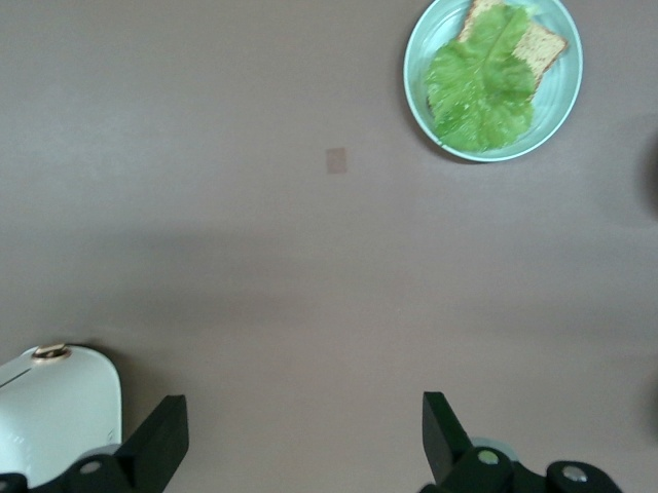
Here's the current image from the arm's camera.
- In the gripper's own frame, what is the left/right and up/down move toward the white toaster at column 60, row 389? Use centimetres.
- left: 28.5 cm, down: 11.1 cm
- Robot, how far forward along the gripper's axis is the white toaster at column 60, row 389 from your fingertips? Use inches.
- approx. 10.0 in
